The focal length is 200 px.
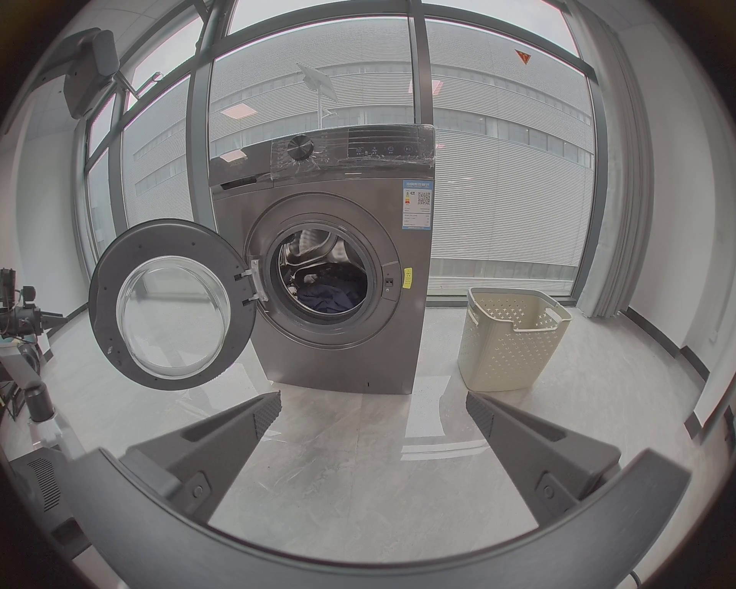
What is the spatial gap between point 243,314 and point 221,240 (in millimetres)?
213

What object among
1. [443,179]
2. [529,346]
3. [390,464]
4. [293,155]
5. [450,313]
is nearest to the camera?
[293,155]

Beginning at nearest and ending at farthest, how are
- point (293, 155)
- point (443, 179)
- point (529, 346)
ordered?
point (293, 155), point (529, 346), point (443, 179)

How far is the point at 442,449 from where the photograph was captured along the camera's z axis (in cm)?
50.4

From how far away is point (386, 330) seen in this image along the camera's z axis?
571 millimetres

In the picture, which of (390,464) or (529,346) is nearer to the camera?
(390,464)

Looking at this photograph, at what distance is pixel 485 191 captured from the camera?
3.270 ft

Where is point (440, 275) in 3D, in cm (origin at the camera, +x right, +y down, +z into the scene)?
(47.3, -12.4, 128.2)

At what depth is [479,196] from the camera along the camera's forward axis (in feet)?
3.32

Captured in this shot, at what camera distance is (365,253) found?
1.588 feet

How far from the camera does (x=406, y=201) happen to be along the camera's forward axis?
41.8cm

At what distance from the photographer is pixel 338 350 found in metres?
0.62

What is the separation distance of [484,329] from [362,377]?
0.44 m

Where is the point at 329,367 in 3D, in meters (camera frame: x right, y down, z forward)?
(-0.138, 0.257, 0.664)

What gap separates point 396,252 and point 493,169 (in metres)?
1.02

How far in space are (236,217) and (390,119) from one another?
3.345ft

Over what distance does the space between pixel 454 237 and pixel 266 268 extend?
1.06 meters

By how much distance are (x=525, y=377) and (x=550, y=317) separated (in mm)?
267

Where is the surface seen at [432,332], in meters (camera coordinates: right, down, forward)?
(0.355, 0.214, 1.071)

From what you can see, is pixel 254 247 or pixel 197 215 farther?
pixel 197 215

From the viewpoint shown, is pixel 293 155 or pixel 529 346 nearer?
pixel 293 155

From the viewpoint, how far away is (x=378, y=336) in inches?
22.96

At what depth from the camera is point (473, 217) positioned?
3.527 ft
